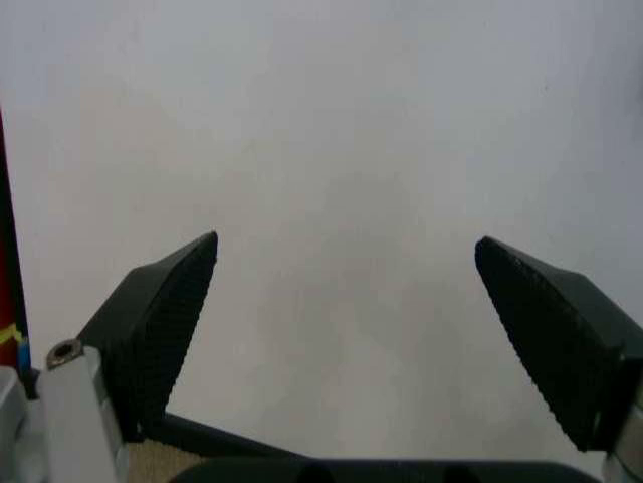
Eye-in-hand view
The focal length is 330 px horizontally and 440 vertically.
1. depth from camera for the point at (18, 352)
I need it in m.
Around 0.545 m
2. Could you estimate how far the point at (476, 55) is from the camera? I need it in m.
Around 0.372 m
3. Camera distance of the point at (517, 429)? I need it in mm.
Around 518 mm
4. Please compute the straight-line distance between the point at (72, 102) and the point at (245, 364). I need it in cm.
Around 36.0 cm
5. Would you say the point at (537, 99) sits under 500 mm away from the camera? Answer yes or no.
Yes
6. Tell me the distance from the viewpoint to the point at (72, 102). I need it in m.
Around 0.418 m
